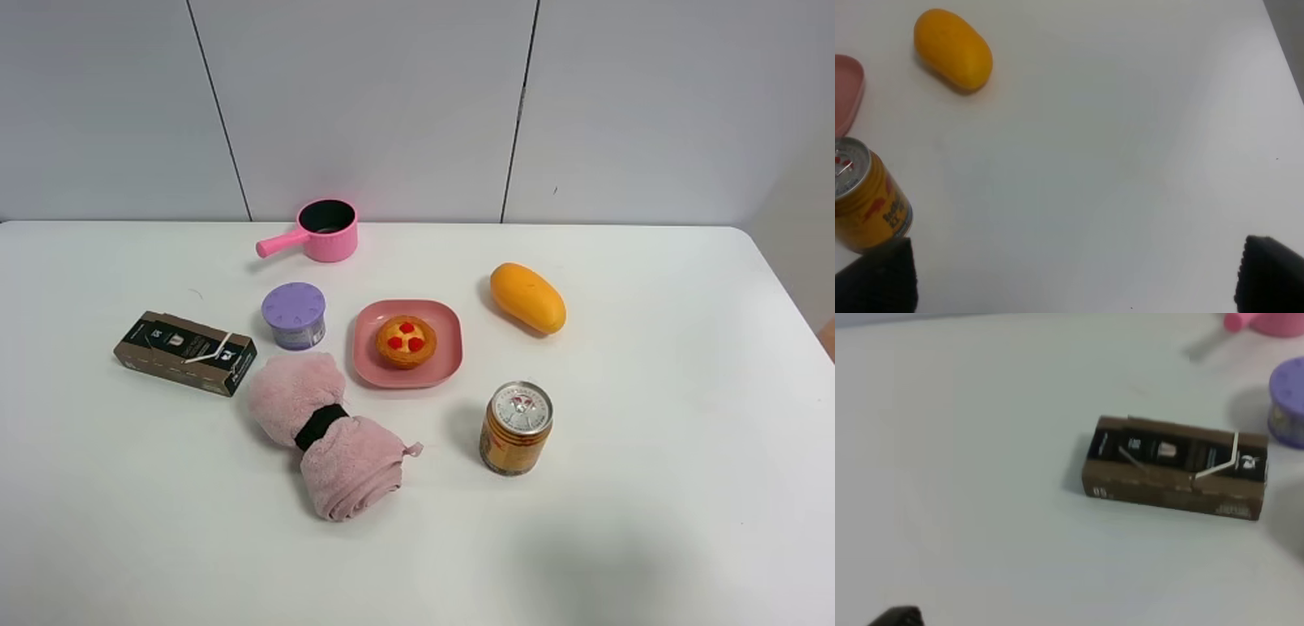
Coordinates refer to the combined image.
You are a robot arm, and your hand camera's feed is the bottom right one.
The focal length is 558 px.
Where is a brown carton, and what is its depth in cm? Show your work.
Position in the image: (1175, 476)
Edges: (1088, 453), (1266, 479)
Apparent size = sqrt((1266 - 1088)**2 + (479 - 453)**2) = 180 px
True size ~ 15.5 cm
Depth = focal length * true size / apparent size = 558 * 15.5 / 180 = 48.0 cm
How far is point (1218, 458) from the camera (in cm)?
48.1
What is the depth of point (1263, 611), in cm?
42.8
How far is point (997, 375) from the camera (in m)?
0.633
